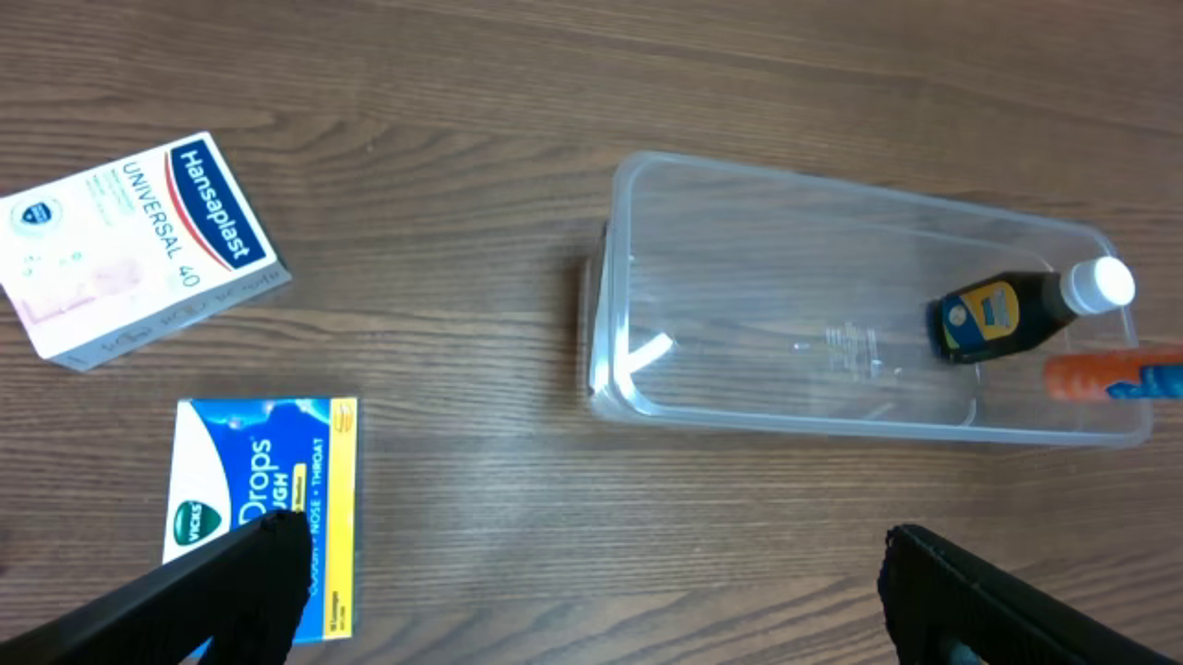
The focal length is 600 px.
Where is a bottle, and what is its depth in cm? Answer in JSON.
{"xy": [1000, 314], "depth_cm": 37.6}
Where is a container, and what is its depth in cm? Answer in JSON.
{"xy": [769, 270], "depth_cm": 41.2}
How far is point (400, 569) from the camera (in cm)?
31.0
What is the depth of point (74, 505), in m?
0.28
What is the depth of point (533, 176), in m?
0.39
